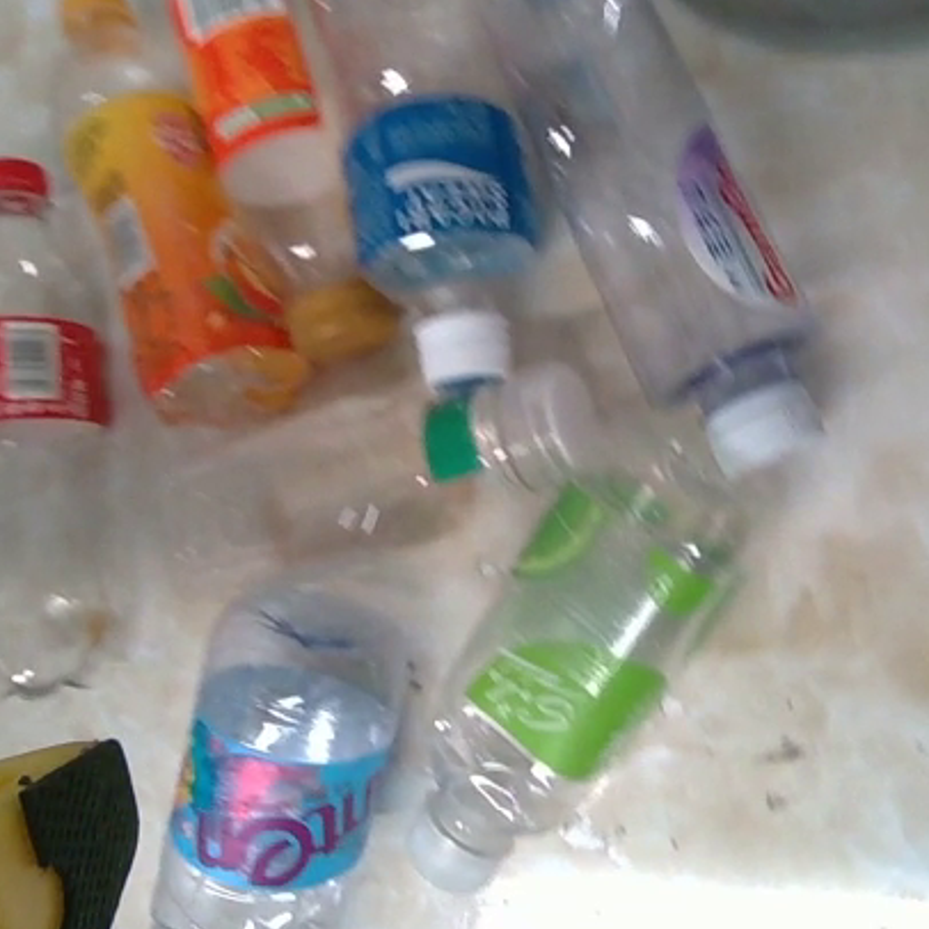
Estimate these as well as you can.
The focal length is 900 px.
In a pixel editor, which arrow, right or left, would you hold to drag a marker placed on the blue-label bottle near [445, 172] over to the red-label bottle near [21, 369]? left
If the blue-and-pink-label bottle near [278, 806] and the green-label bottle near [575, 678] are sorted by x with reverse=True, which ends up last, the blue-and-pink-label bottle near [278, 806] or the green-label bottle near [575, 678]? the blue-and-pink-label bottle
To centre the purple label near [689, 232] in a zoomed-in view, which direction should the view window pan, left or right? right
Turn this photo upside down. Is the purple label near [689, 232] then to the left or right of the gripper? left
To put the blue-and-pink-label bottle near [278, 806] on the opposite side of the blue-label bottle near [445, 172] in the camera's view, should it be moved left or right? right
